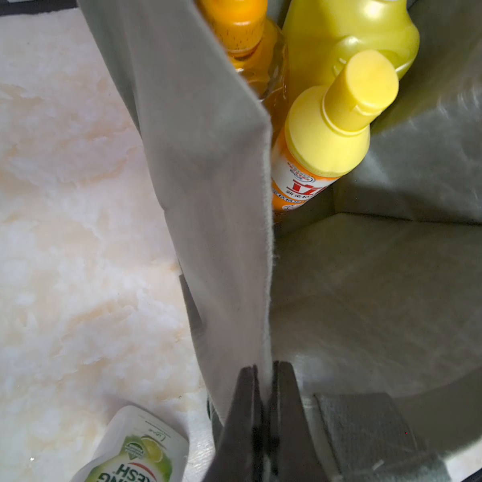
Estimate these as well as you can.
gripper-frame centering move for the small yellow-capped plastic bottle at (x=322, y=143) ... 1.4 in right, 2.4 in up.
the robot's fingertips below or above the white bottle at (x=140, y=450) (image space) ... Above.
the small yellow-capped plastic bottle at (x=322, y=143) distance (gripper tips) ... 4.6 in.
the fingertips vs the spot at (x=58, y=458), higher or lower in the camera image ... Higher.
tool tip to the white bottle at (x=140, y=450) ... 8.6 in.
